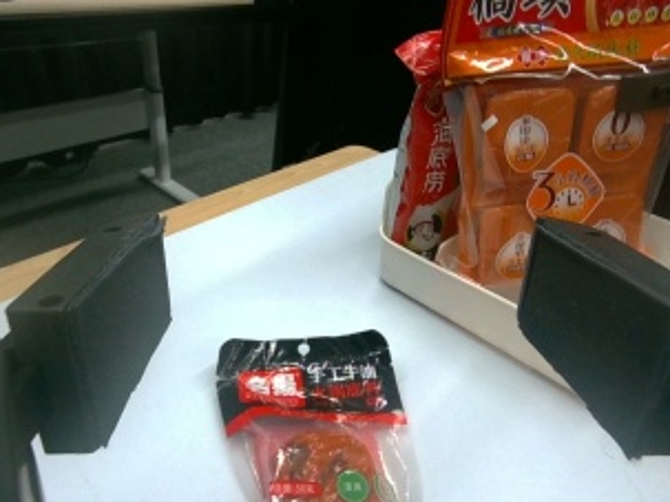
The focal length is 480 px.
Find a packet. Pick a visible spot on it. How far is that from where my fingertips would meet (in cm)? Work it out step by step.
Where the fingertips would meet: pixel (334, 244), depth ≈ 10.8 cm
Packet: pixel (312, 412), depth ≈ 29.2 cm
Ahead = object depth - fingertip depth = 29.2 - 10.8 = 18.4 cm
Right of the fingertips ≈ -0.5 cm
Down from the fingertips ≈ 9.4 cm
Distance = √(ahead² + right² + down²) = √(18.4² + (-0.5)² + 9.4²) = 20.7 cm
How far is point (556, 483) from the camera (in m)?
0.280
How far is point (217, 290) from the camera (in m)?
0.406
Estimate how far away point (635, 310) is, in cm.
7.3
